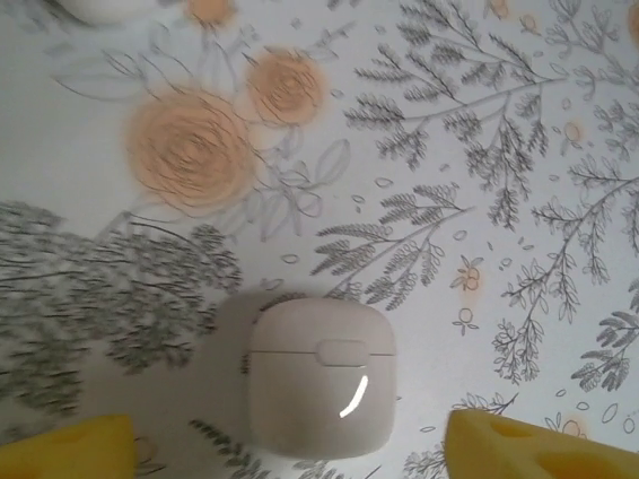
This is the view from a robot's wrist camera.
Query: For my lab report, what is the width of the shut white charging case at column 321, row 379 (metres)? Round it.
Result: 0.04 metres or so.
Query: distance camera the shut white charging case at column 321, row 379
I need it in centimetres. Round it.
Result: The camera is 12 centimetres from the shut white charging case at column 321, row 379.
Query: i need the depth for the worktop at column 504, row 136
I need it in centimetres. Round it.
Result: That's 19 centimetres.
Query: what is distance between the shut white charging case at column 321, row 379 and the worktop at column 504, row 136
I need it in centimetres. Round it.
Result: Approximately 14 centimetres.
